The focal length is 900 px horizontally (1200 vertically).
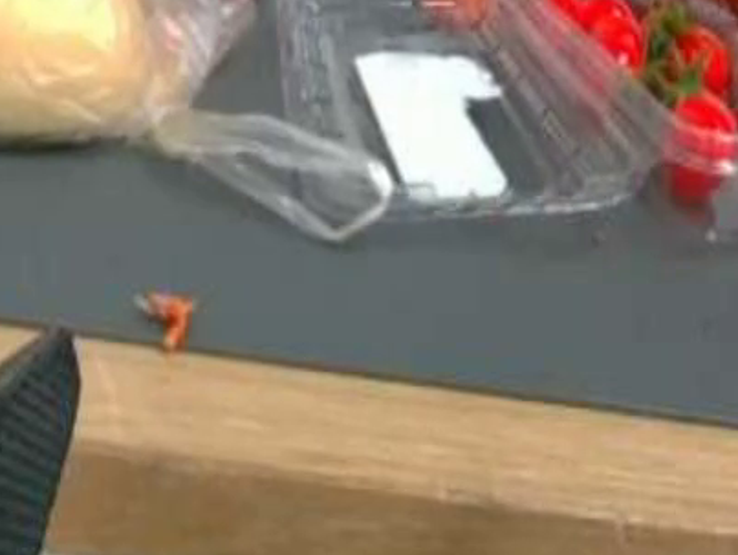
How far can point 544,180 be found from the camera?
29.2 centimetres

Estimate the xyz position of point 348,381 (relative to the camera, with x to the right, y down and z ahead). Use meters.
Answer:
(-0.005, 0.018, 0.205)

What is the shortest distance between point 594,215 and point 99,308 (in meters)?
0.158

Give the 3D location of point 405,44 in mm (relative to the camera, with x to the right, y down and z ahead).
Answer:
(16, -78, 396)

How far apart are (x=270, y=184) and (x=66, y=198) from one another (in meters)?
0.058

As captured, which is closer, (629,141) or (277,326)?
(277,326)

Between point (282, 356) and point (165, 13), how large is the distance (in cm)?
11.4

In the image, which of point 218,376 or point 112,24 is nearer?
point 218,376

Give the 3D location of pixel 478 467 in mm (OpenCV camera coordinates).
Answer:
(23, 30, 188)

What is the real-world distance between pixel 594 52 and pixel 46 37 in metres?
0.198

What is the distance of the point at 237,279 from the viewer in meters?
0.231

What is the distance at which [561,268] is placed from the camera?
259 mm

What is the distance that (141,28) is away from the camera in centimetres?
27.4

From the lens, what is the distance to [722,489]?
0.626 feet

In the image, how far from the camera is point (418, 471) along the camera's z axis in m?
0.184

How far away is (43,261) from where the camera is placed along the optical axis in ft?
0.741

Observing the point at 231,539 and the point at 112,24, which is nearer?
the point at 231,539

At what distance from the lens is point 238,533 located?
0.601 ft

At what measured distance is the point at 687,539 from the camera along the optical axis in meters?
0.181

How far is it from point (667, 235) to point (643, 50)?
0.117 meters

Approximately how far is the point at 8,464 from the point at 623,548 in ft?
0.416
